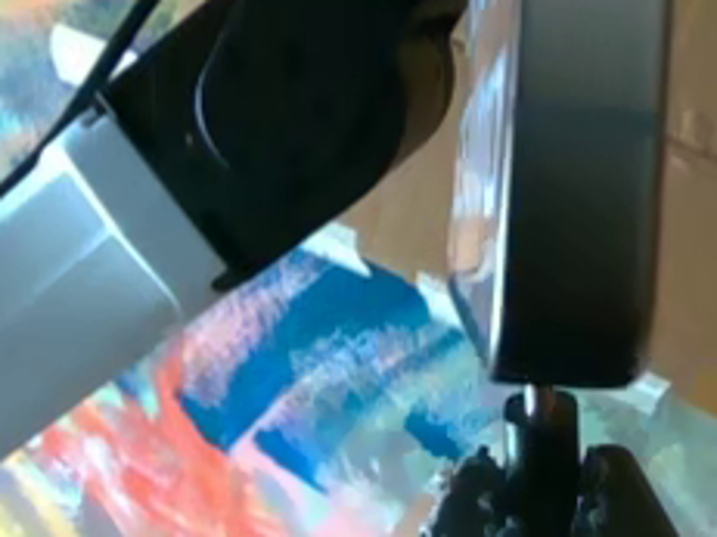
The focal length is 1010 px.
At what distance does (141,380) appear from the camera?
1.071 meters

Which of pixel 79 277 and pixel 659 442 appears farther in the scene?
pixel 659 442

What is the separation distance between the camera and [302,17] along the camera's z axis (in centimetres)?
22.2

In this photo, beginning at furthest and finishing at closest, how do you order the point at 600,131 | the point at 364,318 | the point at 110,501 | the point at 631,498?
the point at 110,501
the point at 364,318
the point at 631,498
the point at 600,131

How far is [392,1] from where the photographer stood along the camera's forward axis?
21.8cm

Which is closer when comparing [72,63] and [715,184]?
[715,184]

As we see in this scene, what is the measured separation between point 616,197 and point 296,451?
1.008 metres

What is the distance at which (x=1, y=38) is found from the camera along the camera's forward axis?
0.937 m

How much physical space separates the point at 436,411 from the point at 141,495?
0.366 m

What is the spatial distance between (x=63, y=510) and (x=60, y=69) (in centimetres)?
52.0

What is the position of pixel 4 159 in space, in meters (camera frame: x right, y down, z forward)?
(-0.321, -0.103, 0.986)

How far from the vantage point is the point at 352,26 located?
0.220 m

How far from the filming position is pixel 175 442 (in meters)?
1.093

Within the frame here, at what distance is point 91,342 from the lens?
269mm

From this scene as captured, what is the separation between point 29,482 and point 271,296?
412 millimetres

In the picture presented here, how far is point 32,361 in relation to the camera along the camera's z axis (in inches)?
10.76

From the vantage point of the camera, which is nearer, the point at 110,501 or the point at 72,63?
the point at 72,63

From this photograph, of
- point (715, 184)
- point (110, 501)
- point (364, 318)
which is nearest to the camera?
point (715, 184)

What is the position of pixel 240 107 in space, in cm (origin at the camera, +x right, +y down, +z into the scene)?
(-2.6, -3.7, 23.2)

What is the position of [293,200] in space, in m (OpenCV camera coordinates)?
(-0.014, -0.016, 0.237)

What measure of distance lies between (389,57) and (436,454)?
2.593ft

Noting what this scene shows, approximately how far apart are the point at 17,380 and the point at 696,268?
62.5cm

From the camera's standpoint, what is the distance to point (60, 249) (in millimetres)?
258
